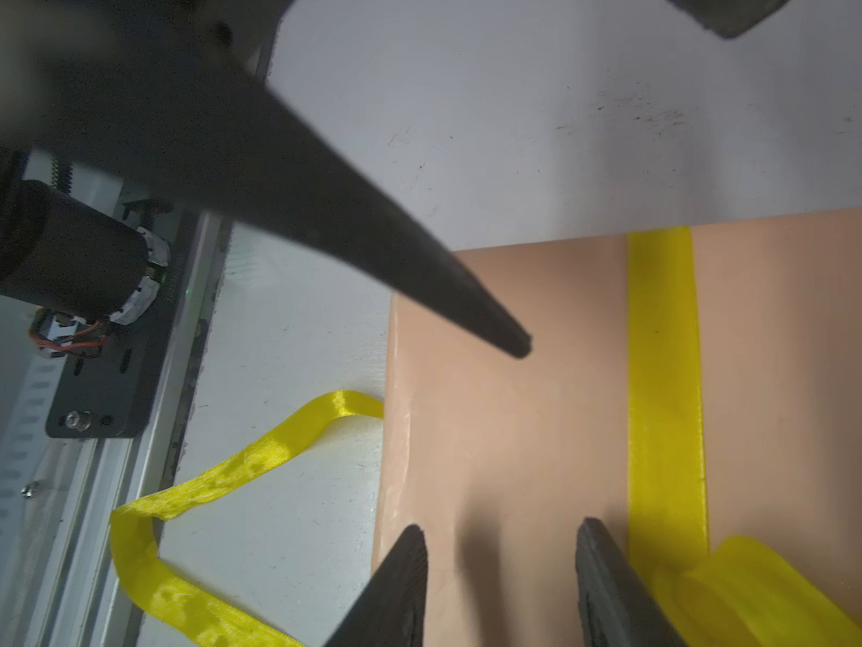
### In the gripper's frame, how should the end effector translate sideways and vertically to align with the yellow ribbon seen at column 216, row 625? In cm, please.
Left: 12.7 centimetres / down: 11.6 centimetres.

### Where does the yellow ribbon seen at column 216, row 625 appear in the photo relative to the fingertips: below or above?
Below.

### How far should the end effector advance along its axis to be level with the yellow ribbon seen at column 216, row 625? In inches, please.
Approx. 1.5 inches.

